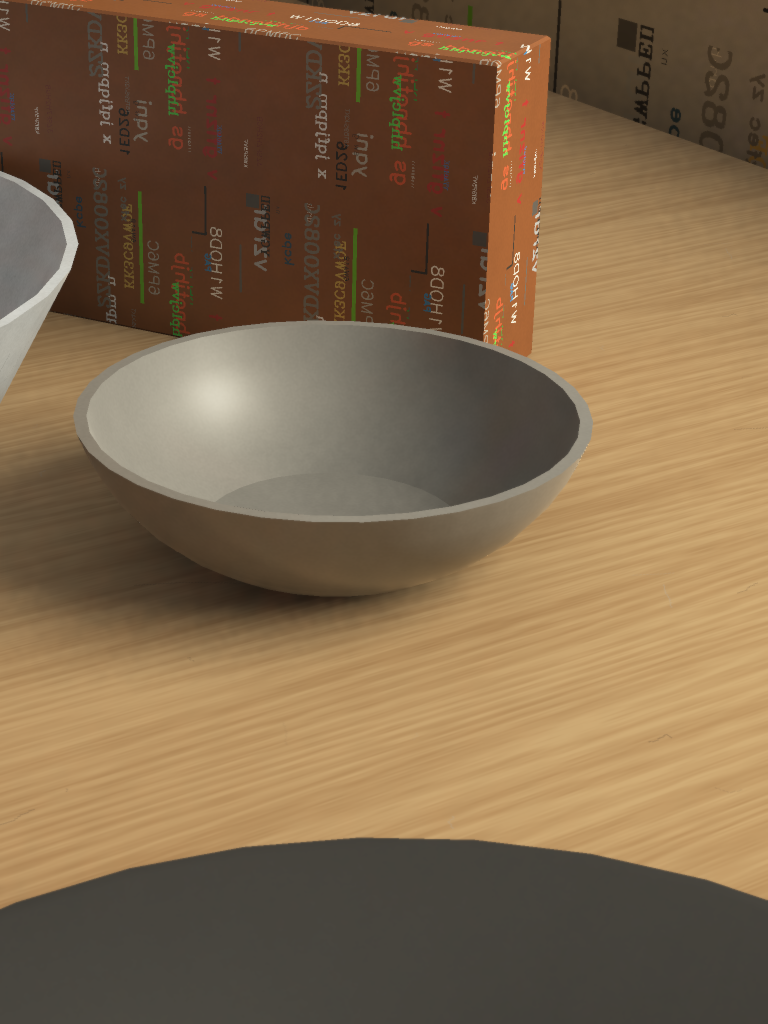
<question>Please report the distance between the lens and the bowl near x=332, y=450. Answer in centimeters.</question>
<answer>51.9 cm</answer>
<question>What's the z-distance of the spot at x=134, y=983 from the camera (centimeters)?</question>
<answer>31.4 cm</answer>
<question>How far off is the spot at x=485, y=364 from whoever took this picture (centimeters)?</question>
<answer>51.3 cm</answer>
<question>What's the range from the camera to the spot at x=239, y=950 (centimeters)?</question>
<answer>32.2 cm</answer>
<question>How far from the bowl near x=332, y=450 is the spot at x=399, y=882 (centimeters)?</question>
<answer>20.2 cm</answer>
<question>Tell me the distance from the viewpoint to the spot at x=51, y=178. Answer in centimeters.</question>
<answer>60.8 cm</answer>
